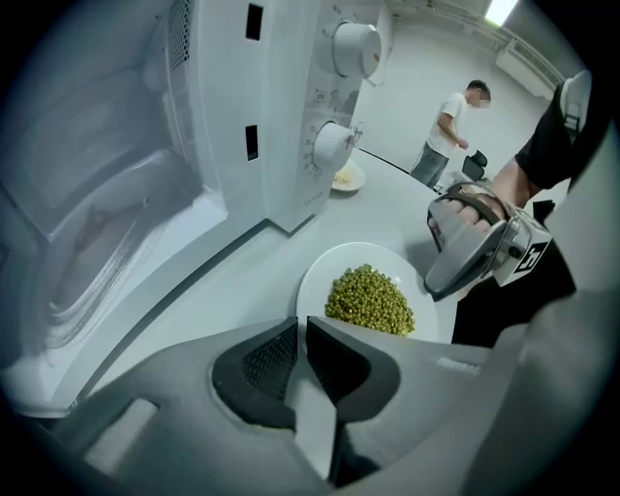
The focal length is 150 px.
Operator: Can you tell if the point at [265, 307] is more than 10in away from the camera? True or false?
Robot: false
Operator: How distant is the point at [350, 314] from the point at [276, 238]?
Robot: around 4.4in
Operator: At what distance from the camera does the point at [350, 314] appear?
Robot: around 4.6in
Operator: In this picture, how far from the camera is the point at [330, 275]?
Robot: around 5.6in
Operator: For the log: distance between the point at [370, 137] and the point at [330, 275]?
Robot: around 132.0in
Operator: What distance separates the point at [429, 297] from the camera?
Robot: around 5.4in
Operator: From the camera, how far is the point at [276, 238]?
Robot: around 6.6in
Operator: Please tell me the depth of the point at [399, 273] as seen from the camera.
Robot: around 6.1in
